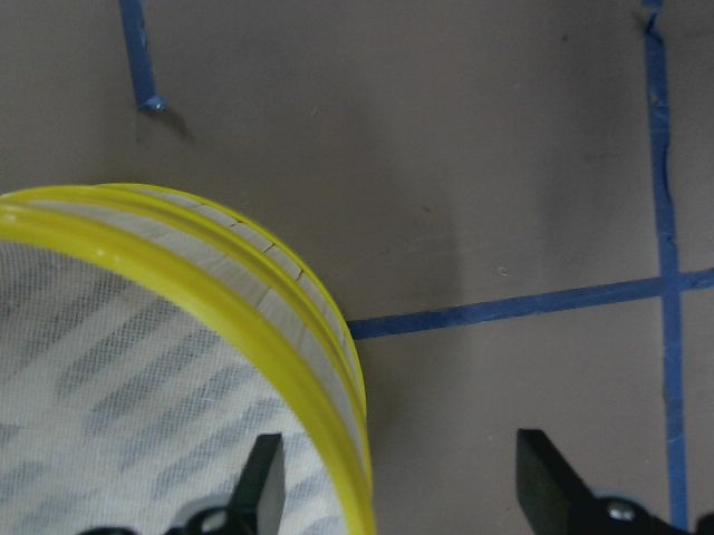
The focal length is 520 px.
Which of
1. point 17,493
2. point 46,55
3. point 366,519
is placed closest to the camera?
point 366,519

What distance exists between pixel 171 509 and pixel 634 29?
28.6cm

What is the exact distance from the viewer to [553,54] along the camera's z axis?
0.247 metres

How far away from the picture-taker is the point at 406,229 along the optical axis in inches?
10.07

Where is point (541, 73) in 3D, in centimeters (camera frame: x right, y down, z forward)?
(8.7, -9.3, 24.8)

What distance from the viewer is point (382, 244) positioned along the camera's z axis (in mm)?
256

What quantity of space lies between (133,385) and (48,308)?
1.41 inches

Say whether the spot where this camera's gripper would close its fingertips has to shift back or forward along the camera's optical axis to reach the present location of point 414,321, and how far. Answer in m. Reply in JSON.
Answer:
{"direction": "forward", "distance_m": 0.102}

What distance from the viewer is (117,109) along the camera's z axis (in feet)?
0.803

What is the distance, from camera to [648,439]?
0.900 feet

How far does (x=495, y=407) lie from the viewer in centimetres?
26.9

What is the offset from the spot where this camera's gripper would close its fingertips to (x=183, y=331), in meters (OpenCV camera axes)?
(-0.068, -0.037, 0.006)

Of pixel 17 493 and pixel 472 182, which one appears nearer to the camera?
pixel 17 493

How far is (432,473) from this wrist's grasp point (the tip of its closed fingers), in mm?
127

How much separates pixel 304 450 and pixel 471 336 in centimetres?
12.1

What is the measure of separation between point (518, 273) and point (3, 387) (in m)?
0.219

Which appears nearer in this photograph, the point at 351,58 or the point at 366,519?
the point at 366,519

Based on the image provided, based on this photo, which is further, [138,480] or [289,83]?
[289,83]

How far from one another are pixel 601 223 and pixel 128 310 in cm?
21.8

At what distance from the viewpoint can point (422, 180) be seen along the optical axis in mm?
253

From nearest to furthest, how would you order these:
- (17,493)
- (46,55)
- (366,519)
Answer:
(366,519)
(17,493)
(46,55)

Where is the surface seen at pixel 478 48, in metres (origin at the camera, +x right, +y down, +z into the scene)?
(0.056, -0.104, 0.245)

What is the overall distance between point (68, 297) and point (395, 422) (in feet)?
0.553

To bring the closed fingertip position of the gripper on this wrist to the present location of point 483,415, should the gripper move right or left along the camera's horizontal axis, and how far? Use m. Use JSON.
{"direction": "right", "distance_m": 0.053}

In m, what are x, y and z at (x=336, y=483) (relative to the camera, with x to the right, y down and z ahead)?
(-0.006, 0.058, 0.140)

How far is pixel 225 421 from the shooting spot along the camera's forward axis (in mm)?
172

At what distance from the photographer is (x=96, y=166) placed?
0.814 feet
